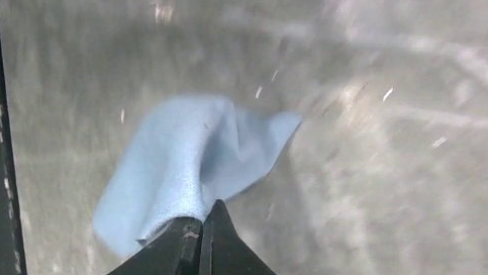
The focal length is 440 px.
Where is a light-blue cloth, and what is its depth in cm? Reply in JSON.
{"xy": [203, 150], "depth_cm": 17.8}
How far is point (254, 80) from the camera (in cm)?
20.4
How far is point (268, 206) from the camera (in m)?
0.202
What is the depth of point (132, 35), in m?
0.215
